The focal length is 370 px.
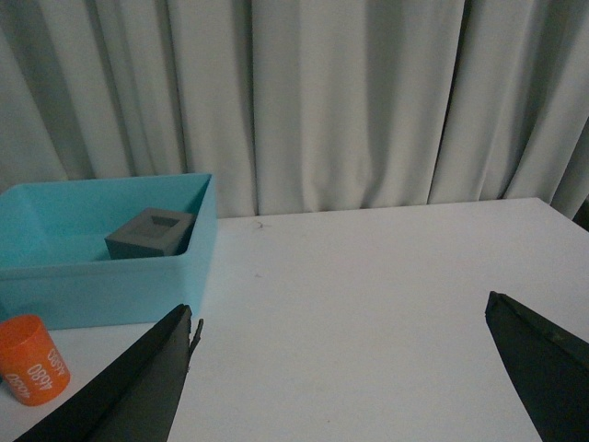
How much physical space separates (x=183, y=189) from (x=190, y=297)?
22.7cm

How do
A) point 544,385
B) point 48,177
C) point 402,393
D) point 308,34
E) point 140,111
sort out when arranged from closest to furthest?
point 544,385
point 402,393
point 308,34
point 140,111
point 48,177

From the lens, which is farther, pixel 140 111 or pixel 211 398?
pixel 140 111

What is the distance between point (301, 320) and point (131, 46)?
433 mm

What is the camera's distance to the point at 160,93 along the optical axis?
0.542 metres

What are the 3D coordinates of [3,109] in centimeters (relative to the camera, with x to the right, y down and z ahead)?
(-43.0, -17.1, 53.5)

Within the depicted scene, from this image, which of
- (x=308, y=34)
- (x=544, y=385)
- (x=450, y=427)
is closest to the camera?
(x=544, y=385)

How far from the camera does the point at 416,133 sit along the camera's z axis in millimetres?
617

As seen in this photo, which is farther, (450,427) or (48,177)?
(48,177)

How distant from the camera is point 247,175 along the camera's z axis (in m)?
0.636

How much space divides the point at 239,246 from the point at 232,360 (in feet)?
0.739

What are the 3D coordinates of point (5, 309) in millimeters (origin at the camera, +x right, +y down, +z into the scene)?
(-336, 98, 421)

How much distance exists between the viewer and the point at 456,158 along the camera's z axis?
2.131 feet

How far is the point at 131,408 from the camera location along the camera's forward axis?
2.72 inches

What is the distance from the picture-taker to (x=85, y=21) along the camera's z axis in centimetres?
49.0

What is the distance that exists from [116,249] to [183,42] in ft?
0.958

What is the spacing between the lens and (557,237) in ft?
1.953

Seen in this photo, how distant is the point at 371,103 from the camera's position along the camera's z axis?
590mm

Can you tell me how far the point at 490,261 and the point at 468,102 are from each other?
256mm

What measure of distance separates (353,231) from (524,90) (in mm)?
369

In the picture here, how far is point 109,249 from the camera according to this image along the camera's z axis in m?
0.476

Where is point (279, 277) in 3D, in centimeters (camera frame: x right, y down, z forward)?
(-2.3, 7.5, 52.8)

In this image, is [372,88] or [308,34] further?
[372,88]
